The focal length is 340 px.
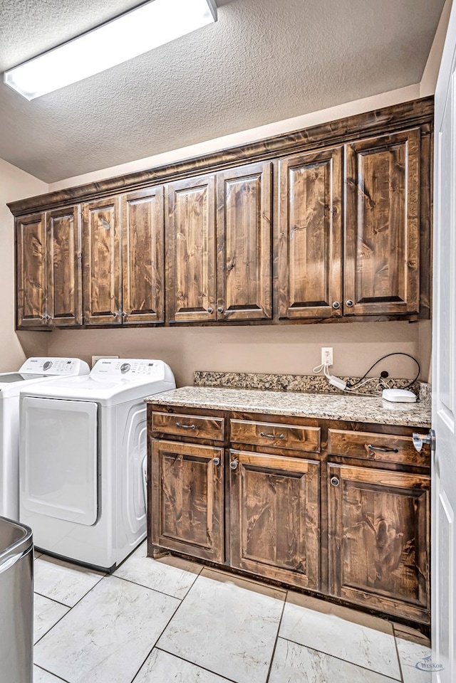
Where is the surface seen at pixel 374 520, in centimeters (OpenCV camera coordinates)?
(64, 78, 149)

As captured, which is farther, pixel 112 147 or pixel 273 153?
pixel 112 147

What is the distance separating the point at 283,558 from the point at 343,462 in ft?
1.87

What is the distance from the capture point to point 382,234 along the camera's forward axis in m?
1.71

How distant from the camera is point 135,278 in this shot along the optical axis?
2336 mm

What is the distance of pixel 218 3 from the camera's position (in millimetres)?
1454

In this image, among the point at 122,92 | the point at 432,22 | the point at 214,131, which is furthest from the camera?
the point at 214,131

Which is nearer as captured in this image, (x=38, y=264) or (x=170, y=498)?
(x=170, y=498)

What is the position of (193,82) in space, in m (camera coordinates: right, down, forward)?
(-0.19, -1.44, 1.89)

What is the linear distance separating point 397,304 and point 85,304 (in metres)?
2.09

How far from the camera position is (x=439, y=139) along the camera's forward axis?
1.10m

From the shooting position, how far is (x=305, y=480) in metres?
1.61

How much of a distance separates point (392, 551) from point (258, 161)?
6.81 feet

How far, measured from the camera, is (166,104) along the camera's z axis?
206 cm

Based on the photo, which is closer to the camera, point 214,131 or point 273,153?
point 273,153

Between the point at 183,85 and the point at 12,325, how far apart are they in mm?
2193

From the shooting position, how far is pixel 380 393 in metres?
1.99

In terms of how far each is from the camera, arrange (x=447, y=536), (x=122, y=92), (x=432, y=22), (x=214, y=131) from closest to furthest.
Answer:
(x=447, y=536) < (x=432, y=22) < (x=122, y=92) < (x=214, y=131)

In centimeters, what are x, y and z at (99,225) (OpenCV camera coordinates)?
(-93, -84, 246)

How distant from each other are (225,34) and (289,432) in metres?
1.90

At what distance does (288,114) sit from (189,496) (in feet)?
7.89

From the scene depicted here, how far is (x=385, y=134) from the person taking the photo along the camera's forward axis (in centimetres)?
170

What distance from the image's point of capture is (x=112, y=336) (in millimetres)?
2844
